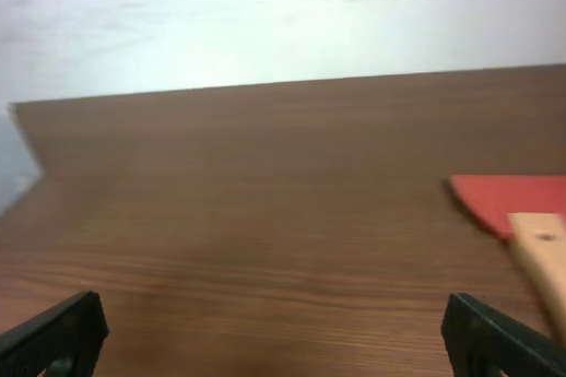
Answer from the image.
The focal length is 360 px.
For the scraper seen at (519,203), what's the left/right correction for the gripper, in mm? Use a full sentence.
The lateral shift required before the jaws line up with the scraper seen at (519,203) is 200 millimeters right.
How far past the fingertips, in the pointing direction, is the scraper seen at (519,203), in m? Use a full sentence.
The gripper's remaining advance to be level with the scraper seen at (519,203) is 0.179 meters.
